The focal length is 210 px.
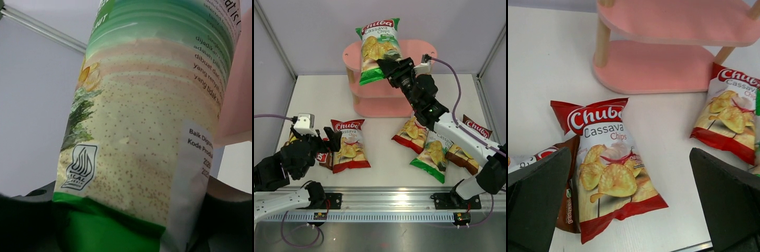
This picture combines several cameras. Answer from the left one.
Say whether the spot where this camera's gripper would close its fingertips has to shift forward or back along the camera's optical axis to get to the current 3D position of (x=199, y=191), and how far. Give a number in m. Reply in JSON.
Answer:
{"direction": "back", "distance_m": 0.063}

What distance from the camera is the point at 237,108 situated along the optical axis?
187mm

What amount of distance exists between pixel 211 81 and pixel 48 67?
0.747 meters

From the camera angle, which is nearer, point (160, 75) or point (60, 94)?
point (160, 75)

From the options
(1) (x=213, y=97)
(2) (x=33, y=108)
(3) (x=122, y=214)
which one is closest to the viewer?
(3) (x=122, y=214)

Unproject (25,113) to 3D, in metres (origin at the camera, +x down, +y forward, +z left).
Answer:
(-0.041, 0.703, 0.333)

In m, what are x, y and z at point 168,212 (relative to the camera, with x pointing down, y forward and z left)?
(0.033, 0.076, -0.016)

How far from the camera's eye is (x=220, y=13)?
98 mm

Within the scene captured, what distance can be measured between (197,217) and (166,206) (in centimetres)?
2.0

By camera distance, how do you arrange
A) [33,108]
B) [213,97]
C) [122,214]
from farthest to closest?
[33,108], [213,97], [122,214]

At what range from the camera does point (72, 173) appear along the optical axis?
80 mm

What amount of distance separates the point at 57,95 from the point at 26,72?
13.2cm

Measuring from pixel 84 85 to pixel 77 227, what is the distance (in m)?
0.058

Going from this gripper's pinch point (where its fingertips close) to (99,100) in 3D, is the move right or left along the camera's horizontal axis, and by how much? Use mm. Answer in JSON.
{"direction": "left", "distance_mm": 19}

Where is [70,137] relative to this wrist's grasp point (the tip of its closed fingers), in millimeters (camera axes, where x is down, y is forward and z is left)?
(-16, -62, 31)

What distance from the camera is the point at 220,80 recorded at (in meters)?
0.099

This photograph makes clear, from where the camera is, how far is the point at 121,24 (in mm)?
95

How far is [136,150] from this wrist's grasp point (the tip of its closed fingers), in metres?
0.073

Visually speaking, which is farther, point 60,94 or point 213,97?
point 60,94

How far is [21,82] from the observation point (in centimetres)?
71.8

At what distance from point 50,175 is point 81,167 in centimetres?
3.5

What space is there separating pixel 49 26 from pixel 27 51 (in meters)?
0.118

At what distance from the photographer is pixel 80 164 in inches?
3.15

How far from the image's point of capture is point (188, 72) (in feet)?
0.290

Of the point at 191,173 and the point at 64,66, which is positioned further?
the point at 64,66

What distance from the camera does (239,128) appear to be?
174mm

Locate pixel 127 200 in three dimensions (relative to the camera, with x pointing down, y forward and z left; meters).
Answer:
(0.026, 0.073, -0.001)
